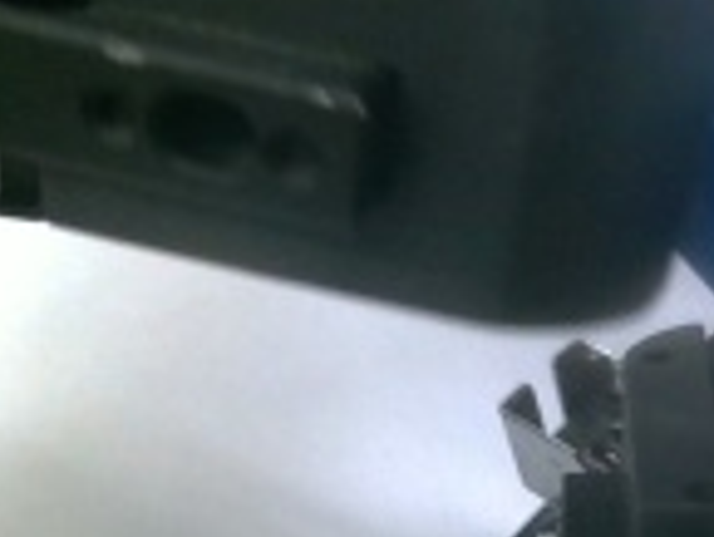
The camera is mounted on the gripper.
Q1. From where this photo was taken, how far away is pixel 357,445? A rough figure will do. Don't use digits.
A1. One hundred eighty-eight millimetres

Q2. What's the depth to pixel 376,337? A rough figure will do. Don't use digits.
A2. Two hundred ten millimetres

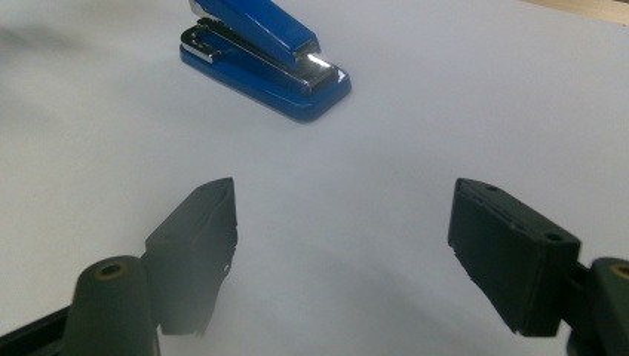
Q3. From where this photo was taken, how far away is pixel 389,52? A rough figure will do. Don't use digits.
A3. Two hundred thirty-nine millimetres

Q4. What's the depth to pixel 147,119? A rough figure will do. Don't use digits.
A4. Two hundred two millimetres

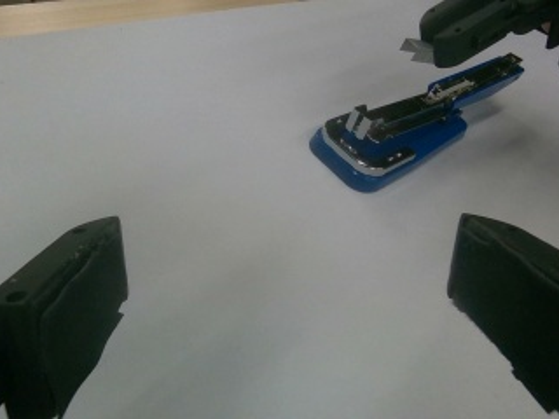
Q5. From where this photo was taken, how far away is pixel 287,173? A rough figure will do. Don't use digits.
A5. Two hundred forty-two millimetres

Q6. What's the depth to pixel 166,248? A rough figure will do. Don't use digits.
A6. One hundred eighty-six millimetres

